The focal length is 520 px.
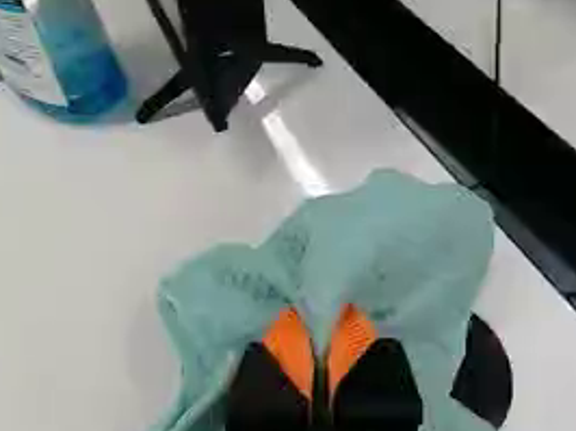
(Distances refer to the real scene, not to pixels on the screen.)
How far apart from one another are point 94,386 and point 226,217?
0.128 metres

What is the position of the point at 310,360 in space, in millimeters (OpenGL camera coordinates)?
(7, -45, -156)

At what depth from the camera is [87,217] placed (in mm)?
352

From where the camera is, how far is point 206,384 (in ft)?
0.599

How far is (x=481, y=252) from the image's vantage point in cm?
20.3

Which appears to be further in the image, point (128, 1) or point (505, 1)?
point (128, 1)

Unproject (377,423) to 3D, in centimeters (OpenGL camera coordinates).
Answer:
(2.3, -5.3, -12.9)

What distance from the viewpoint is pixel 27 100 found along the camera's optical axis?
409mm

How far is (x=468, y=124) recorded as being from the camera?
417mm

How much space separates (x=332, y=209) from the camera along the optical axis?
0.219m

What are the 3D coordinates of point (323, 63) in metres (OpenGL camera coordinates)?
(0.030, 0.126, -0.439)

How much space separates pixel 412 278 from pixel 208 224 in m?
0.176

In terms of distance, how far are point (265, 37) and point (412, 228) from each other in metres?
0.194

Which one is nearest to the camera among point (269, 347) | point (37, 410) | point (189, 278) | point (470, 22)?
point (269, 347)

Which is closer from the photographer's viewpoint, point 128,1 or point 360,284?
point 360,284

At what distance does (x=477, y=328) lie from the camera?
0.938ft

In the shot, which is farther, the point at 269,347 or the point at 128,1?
the point at 128,1

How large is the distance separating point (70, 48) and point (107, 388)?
22.5cm

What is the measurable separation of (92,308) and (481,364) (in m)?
0.225

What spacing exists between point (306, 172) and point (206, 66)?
0.103 meters

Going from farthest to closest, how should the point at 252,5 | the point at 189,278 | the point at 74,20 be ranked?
1. the point at 74,20
2. the point at 252,5
3. the point at 189,278

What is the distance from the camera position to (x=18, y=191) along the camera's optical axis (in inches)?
14.52

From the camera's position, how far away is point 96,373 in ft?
0.936
